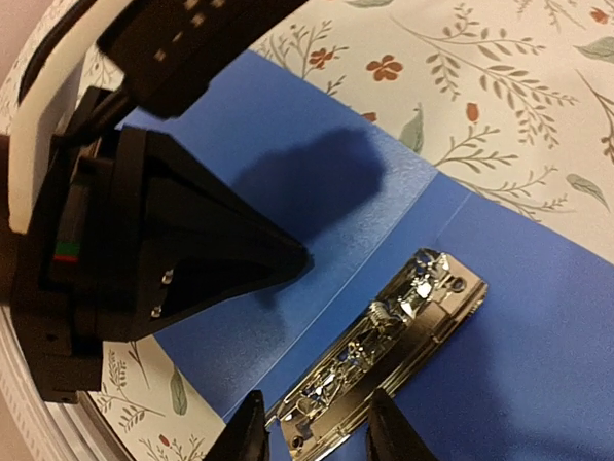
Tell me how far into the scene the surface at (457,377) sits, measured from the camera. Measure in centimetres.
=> 12.5 centimetres
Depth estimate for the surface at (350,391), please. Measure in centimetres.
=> 12.0 centimetres
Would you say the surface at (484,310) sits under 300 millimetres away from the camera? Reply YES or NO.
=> YES
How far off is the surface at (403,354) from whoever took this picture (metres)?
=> 0.117 metres
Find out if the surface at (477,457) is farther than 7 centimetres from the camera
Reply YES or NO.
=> YES
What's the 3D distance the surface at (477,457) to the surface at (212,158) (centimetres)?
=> 19.6 centimetres
